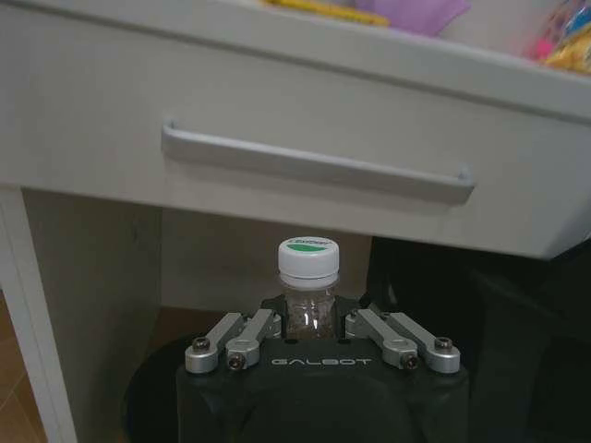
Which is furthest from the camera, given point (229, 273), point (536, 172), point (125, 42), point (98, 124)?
point (229, 273)

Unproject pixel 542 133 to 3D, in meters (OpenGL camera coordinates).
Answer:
(0.192, 0.069, -0.272)

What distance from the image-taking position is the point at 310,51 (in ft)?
0.771

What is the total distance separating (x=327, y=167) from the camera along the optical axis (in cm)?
26.6

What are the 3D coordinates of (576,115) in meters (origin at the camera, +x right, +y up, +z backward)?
(0.211, 0.080, -0.264)

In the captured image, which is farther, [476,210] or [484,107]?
[476,210]

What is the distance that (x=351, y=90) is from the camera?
25.2 cm

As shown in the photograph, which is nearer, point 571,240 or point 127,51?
point 127,51

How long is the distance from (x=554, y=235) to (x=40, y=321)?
49.0cm

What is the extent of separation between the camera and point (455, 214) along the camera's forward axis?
305 mm

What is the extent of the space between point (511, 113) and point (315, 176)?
15.2 centimetres

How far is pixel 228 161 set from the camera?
10.20 inches

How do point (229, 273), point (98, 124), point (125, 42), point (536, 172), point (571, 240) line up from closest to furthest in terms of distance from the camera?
point (125, 42)
point (98, 124)
point (536, 172)
point (571, 240)
point (229, 273)

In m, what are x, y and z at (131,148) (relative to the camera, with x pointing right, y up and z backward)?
(-0.116, 0.056, -0.263)

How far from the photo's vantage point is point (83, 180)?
271 millimetres

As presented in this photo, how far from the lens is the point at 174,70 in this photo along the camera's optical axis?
240mm

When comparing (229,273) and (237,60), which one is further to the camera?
(229,273)

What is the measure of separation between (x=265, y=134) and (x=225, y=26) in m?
0.074

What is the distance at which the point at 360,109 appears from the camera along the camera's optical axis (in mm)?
260

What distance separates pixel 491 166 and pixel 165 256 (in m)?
0.738

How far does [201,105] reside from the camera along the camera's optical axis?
253mm

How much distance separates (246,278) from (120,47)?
2.307 feet

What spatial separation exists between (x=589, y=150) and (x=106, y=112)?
1.188ft
